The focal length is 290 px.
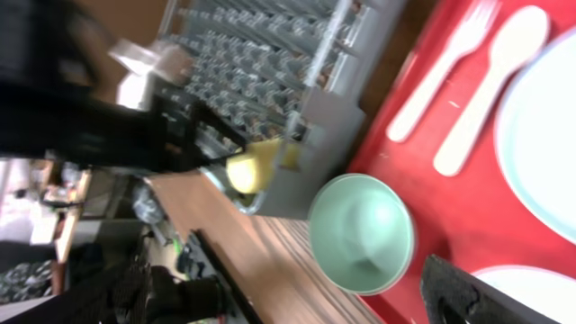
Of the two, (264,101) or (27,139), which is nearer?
(27,139)

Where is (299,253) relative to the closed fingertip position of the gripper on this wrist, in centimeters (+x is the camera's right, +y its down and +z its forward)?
(1.9, 9.3, 31.0)

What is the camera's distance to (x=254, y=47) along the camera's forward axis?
0.517 metres

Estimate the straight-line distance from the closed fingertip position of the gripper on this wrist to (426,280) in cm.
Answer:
4.5

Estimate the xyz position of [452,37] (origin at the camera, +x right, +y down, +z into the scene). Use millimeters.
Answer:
(173, -128, 300)

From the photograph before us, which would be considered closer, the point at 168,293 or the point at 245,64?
the point at 168,293

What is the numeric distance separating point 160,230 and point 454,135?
2.517m

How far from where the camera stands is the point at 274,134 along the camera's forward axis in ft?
1.500

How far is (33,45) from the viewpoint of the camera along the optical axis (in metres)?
0.186

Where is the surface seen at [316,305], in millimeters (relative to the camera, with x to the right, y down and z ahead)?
(40, 185, 373)

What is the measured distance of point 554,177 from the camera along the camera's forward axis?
231 millimetres

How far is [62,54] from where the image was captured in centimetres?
20.1

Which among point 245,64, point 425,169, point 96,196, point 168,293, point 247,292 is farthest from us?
point 96,196

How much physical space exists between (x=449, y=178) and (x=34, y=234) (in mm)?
2478

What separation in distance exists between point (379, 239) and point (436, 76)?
0.605 feet

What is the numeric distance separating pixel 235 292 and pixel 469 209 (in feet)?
1.180

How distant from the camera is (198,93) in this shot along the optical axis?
2.066 feet

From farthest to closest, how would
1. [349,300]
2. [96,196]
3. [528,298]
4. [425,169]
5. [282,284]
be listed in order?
[96,196] > [282,284] > [349,300] > [425,169] > [528,298]

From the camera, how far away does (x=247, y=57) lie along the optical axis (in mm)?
526

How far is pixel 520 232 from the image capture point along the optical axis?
0.243 metres

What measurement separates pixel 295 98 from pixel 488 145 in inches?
10.11

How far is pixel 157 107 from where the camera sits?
24.7 cm

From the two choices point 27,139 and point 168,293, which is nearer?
point 27,139

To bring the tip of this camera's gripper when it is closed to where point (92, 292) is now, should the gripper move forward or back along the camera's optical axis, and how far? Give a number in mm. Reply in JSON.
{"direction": "back", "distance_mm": 27}

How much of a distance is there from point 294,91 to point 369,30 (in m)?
0.153

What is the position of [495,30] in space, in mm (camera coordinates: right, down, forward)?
(201, -125, 276)

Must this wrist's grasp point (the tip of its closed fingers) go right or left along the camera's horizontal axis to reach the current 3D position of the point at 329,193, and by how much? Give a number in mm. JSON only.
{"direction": "right", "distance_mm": 51}
